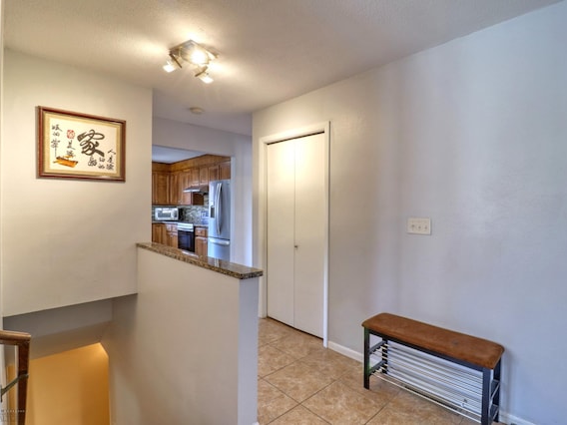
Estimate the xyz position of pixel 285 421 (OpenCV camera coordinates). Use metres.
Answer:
(0.02, 1.29, 1.81)

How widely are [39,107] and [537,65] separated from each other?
3420 mm

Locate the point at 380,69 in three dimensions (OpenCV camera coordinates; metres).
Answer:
(0.77, -1.14, 2.33)

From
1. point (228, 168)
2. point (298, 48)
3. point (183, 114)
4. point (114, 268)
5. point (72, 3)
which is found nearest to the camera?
point (72, 3)

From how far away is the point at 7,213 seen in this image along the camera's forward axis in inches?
87.4

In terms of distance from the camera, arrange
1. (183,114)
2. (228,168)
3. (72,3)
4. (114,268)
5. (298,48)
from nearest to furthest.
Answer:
1. (72,3)
2. (298,48)
3. (114,268)
4. (183,114)
5. (228,168)

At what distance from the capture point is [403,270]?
2.23 meters

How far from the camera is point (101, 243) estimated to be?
8.64 feet

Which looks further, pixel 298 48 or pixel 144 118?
pixel 144 118

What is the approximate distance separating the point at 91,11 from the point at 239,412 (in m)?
2.41

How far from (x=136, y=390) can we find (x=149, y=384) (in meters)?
0.42

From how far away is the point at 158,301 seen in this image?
2.44 metres

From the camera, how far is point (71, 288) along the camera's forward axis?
2535mm

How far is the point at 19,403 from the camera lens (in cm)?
113

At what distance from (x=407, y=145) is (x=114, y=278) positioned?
2.77 metres

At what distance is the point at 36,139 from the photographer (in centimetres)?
231

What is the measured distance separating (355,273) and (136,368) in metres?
2.28

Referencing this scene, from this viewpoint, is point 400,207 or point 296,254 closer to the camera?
point 400,207

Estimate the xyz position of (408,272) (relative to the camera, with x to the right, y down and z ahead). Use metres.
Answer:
(0.94, 0.45, 2.20)

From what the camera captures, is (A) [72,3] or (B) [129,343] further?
(B) [129,343]

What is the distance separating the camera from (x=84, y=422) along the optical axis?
422cm

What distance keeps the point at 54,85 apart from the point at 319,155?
2.29m

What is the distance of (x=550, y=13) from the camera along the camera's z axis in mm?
1613
